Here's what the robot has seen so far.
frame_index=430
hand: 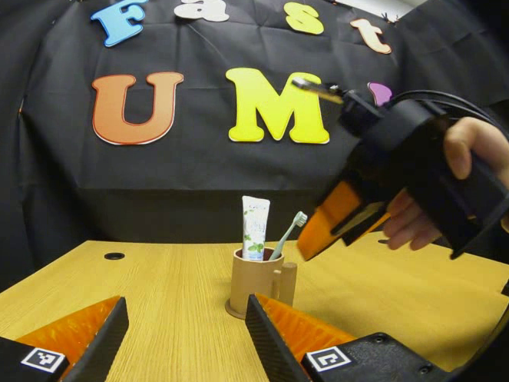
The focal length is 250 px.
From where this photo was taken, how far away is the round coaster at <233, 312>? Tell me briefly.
It's roughly 14.3 in from the lens.
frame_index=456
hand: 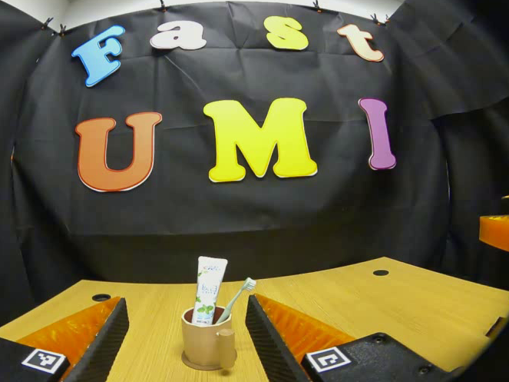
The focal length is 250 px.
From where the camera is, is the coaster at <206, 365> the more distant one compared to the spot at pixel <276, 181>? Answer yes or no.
no
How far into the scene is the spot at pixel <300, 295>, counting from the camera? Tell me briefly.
23.1 in, roughly.
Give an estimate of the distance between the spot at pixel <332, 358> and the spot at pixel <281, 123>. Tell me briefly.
Straight line: 34.8 in.
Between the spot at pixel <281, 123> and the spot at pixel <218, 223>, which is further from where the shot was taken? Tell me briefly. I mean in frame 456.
That would be the spot at pixel <281, 123>.
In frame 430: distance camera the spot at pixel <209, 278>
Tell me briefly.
Estimated at 19.8 in.
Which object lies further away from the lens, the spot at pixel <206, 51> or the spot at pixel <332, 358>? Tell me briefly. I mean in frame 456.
The more distant is the spot at pixel <206, 51>.
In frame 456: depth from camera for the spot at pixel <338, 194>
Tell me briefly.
Depth: 33.9 in.
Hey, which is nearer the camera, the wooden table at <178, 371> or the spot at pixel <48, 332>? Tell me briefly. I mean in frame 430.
Closer: the spot at pixel <48, 332>
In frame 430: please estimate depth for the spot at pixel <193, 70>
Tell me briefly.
Approximately 28.5 in.
